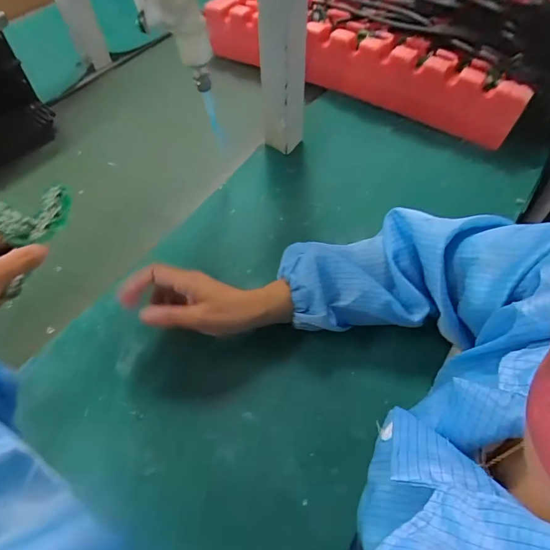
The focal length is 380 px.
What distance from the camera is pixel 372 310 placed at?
1.190ft

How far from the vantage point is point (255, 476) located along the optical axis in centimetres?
33.0

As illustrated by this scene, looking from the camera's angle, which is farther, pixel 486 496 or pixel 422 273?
pixel 422 273

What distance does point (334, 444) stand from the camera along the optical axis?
1.117 feet

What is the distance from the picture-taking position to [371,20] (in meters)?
0.63

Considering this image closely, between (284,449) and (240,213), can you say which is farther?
(240,213)

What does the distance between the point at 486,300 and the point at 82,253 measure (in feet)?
1.65

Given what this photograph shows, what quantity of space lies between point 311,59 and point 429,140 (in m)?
0.22

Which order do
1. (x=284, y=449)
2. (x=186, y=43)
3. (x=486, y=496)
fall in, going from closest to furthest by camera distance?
1. (x=486, y=496)
2. (x=284, y=449)
3. (x=186, y=43)

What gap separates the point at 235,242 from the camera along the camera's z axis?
0.48 metres

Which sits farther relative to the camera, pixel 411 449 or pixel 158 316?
pixel 158 316

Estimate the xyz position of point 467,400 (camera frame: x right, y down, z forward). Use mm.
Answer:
(110, 72, 219)

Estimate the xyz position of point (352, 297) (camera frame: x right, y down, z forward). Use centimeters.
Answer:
(7.3, 2.1, 36.0)

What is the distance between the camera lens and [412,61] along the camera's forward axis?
0.58 metres

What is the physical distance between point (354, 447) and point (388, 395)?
0.06 meters

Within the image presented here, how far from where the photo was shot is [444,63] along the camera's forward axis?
1.791 ft

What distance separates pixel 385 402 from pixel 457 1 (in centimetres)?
66.7

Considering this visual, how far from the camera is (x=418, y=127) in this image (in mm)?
580

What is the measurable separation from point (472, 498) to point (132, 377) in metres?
0.31

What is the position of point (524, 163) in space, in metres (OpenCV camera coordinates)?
(0.347, -0.155, 0.536)

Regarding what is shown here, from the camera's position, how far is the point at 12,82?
0.57m

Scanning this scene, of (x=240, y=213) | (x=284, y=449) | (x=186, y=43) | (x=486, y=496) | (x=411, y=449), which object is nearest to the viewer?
(x=486, y=496)

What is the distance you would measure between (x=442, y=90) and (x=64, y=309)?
0.65 m
